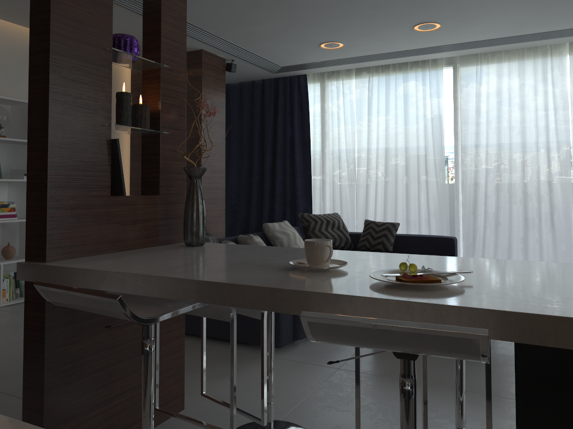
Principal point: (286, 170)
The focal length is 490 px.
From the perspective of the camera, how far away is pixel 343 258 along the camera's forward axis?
5.64 feet

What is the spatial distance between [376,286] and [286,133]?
5563mm

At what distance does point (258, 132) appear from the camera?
6.93 m

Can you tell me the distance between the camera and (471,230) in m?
5.63

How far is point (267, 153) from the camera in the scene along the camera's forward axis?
681cm

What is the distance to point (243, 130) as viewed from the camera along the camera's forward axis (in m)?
7.03

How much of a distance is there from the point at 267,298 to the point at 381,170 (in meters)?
5.18

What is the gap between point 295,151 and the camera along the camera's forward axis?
21.8 feet

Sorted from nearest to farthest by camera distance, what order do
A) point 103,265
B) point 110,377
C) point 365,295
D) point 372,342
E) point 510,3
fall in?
point 372,342
point 365,295
point 103,265
point 110,377
point 510,3

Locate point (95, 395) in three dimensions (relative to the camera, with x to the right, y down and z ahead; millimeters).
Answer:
(-700, 826, 1810)

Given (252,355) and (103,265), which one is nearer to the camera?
(103,265)

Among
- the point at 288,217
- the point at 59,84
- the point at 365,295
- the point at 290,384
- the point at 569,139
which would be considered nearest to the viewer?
the point at 365,295

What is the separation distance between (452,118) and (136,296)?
5.13m

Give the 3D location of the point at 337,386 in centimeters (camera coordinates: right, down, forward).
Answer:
(26, 110, 251)

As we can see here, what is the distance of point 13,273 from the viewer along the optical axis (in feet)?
14.5

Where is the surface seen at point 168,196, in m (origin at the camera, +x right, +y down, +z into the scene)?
(-0.52, 0.12, 2.19)

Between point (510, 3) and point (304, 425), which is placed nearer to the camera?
point (304, 425)

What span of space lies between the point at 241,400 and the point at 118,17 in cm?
348

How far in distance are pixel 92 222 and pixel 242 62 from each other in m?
4.43

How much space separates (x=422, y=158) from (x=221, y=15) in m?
3.01

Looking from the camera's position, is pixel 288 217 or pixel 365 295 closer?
pixel 365 295

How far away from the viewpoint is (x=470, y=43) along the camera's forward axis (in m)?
5.22

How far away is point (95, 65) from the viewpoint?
1.84 metres
